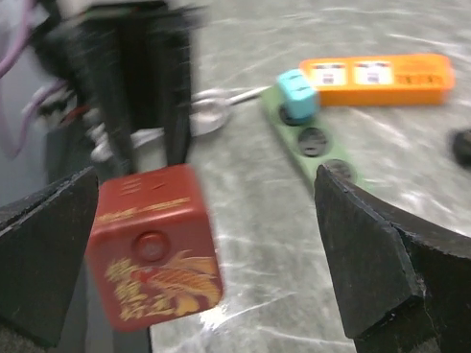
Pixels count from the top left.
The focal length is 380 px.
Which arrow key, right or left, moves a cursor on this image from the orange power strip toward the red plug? left
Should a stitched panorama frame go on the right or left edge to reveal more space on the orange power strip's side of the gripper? right
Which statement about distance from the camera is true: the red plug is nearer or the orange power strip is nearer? the red plug is nearer
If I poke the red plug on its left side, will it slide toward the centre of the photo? yes
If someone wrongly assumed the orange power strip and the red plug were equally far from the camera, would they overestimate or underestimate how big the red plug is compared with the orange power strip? overestimate
